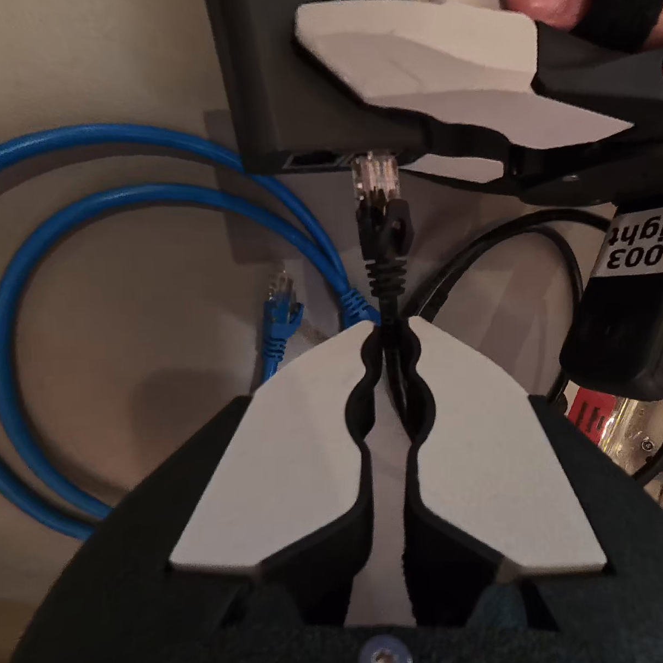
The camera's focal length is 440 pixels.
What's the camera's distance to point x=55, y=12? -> 16 cm
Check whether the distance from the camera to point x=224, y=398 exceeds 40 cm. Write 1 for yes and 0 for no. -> 0
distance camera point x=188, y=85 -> 18 cm
